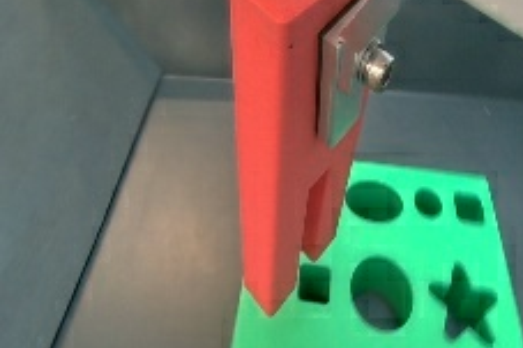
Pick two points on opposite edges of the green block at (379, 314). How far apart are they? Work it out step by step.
Physical size ≈ 22.7 cm
Edges: (238, 314), (517, 314)
Size in pixels = 517 − 238 = 279 px
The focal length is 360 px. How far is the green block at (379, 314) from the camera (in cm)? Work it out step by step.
Depth = focal length × physical size ÷ size in pixels = 360 × 22.7 ÷ 279 = 29.3 cm
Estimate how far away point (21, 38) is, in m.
0.391
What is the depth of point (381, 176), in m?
0.364
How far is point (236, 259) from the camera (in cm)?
37.2
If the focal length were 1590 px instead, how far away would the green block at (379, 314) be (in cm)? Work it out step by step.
Depth = focal length × physical size ÷ size in pixels = 1590 × 22.7 ÷ 279 = 129.4 cm
